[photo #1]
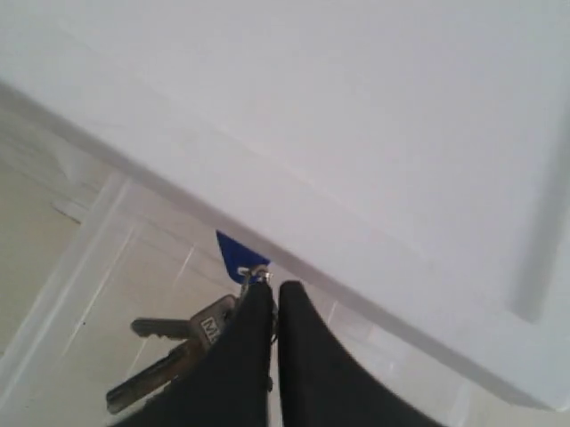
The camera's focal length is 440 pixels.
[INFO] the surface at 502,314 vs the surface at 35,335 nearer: The surface at 502,314.
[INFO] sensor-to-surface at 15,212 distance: 30.8 cm.
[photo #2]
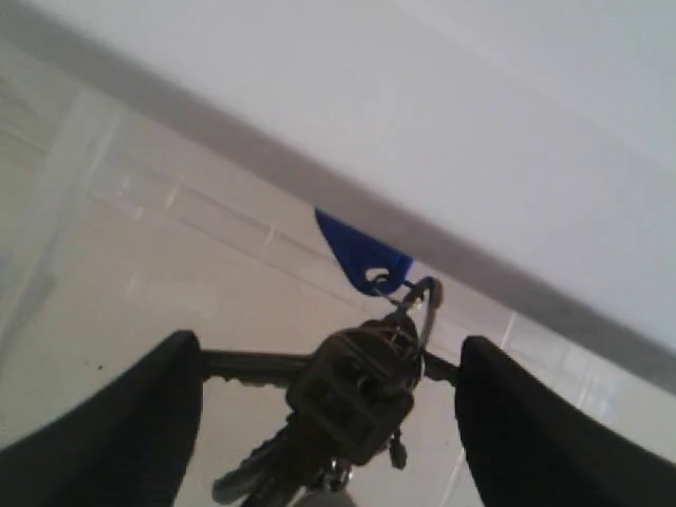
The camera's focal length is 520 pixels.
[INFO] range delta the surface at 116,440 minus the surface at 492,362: -2.8 cm.
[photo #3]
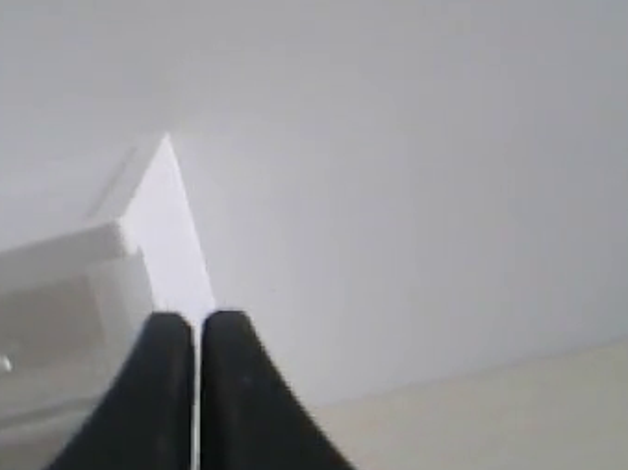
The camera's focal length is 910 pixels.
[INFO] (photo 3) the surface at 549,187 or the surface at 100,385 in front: The surface at 100,385.
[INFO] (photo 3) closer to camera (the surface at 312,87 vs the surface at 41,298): The surface at 41,298.
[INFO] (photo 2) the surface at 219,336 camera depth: 27.0 cm.
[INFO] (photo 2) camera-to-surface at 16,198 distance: 25.9 cm.
